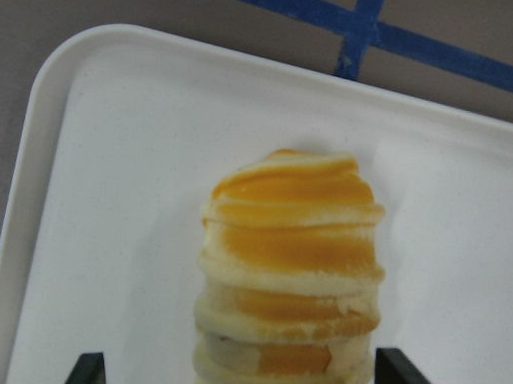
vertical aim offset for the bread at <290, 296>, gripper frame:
up: 27 mm
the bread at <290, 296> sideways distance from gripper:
right: 16 mm
